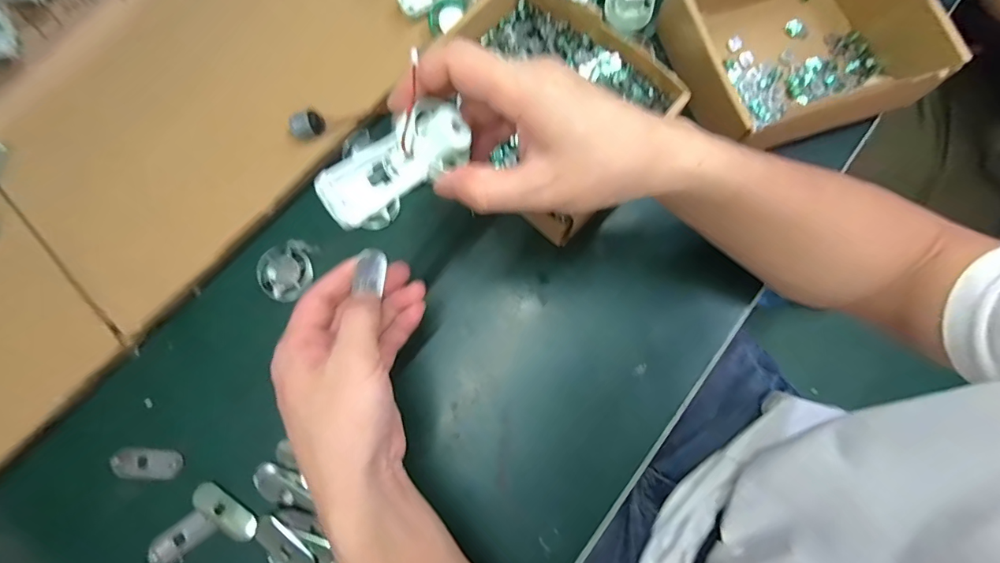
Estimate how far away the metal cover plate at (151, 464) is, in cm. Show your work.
Opposite edges: (109, 461), (183, 465)
Actual size ≈ 5.3 cm
Size in pixels = sqrt((183 - 109)^2 + (465 - 461)^2) = 74 px
Focal length ≈ 450 px
Distance = focal length * actual size / size in pixels = 450 * 5.3 / 74 = 32.2 cm
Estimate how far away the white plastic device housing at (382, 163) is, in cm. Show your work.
Opposite edges: (330, 215), (463, 118)
Actual size ≈ 8.1 cm
Size in pixels = sqrt((463 - 330)^2 + (215 - 118)^2) = 165 px
Distance = focal length * actual size / size in pixels = 450 * 8.1 / 165 = 22.1 cm
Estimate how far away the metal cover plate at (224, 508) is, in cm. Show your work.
Opposite edges: (195, 489), (254, 536)
Actual size ≈ 5.2 cm
Size in pixels = sqrt((254 - 195)^2 + (536 - 489)^2) = 75 px
Distance = focal length * actual size / size in pixels = 450 * 5.2 / 75 = 31.2 cm
